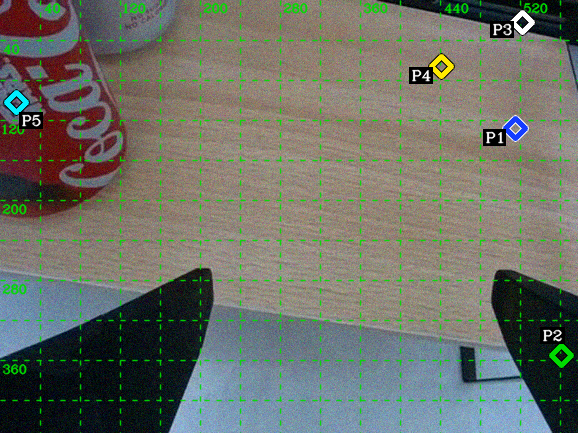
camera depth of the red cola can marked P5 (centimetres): 10.4
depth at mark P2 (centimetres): 7.2
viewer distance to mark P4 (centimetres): 21.9
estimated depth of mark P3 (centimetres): 46.3
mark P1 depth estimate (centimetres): 20.5
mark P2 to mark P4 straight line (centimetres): 18.8
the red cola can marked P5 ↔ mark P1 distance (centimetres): 21.9
